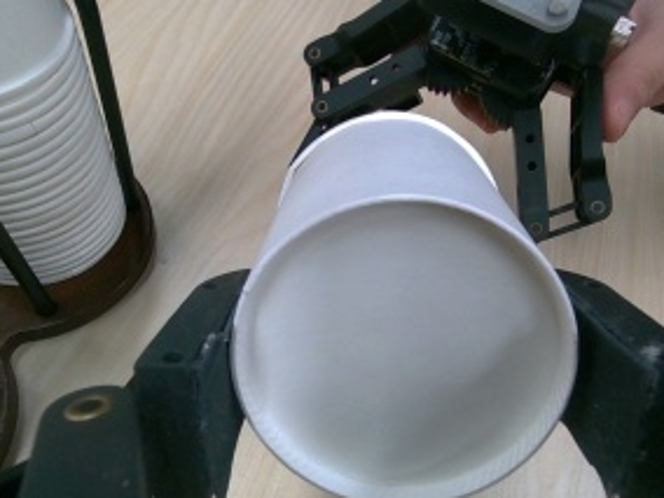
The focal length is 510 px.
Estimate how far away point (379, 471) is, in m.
0.09
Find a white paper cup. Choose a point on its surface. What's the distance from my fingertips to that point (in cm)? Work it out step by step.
Where the fingertips would meet: pixel (392, 307), depth ≈ 11.4 cm
White paper cup: pixel (405, 340), depth ≈ 8.0 cm
Ahead = object depth − fingertip depth = 8.0 − 11.4 = -3.4 cm
Right of the fingertips ≈ -0.1 cm
Down from the fingertips ≈ 0.3 cm
Distance = √(ahead² + right² + down²) = √((-3.4)² + (-0.1)² + 0.3²) = 3.4 cm
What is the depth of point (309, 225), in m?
0.07
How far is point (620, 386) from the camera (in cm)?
7.4
